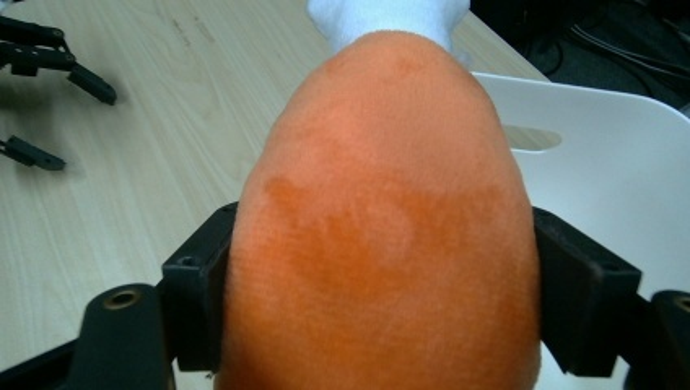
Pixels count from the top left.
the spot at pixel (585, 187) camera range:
0.263 meters.
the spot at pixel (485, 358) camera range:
0.062 meters.
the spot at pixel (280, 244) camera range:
0.064 meters.
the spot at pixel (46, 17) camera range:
0.411 meters.
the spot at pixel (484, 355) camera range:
0.062 meters.
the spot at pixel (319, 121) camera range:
0.071 meters.
